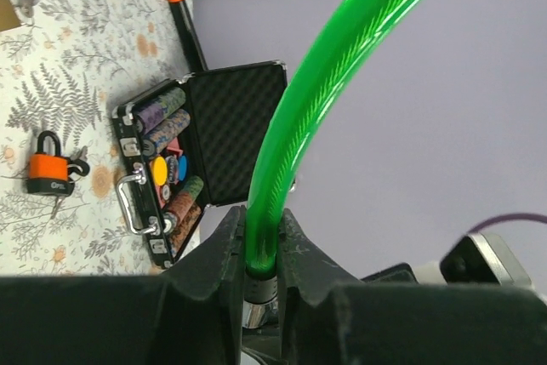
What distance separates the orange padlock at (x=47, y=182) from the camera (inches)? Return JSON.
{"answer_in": 15.2}
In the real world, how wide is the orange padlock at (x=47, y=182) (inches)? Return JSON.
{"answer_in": 1.5}
